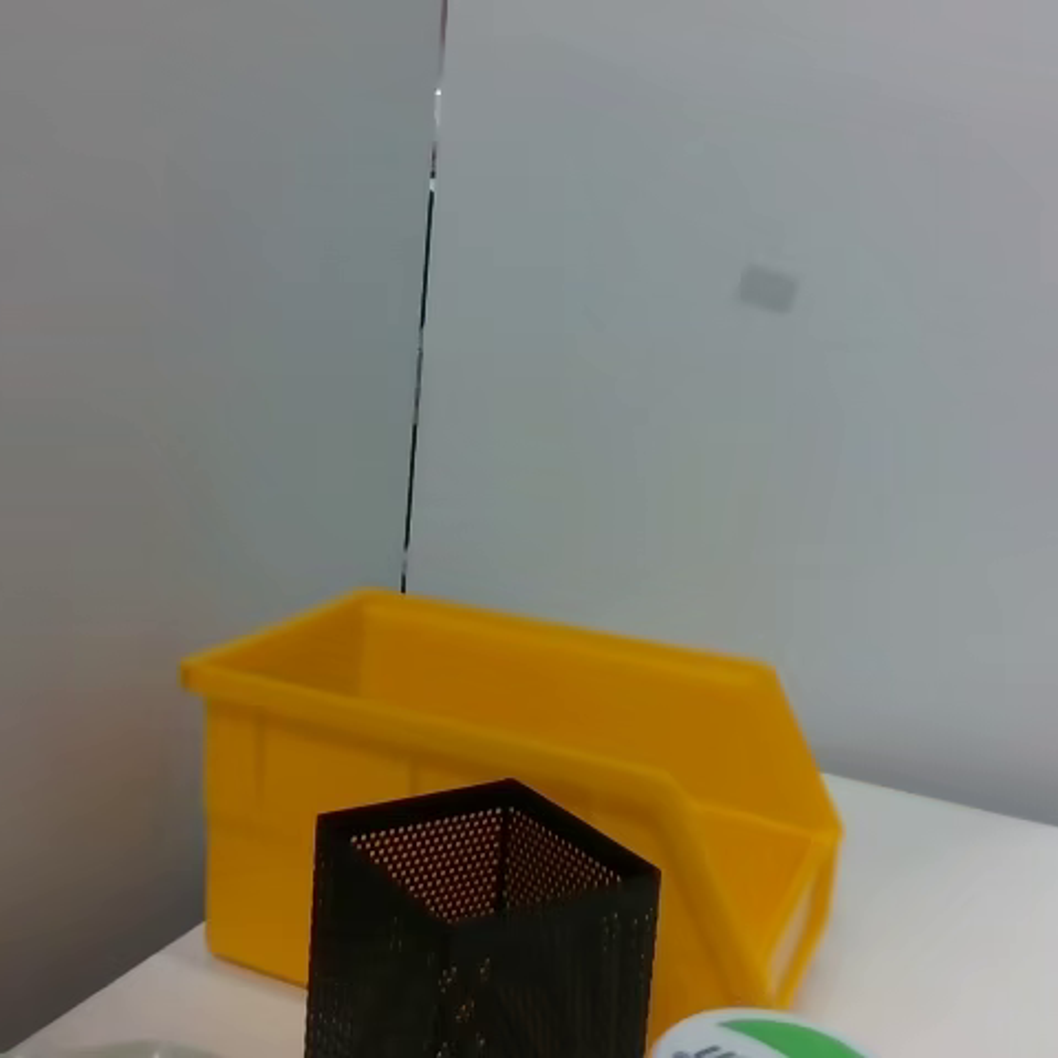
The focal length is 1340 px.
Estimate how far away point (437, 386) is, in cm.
80.6
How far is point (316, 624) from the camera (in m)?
0.55
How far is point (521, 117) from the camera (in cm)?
75.9
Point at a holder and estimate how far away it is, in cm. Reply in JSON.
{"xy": [479, 937], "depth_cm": 33.3}
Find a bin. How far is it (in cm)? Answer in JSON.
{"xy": [534, 706], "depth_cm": 55.6}
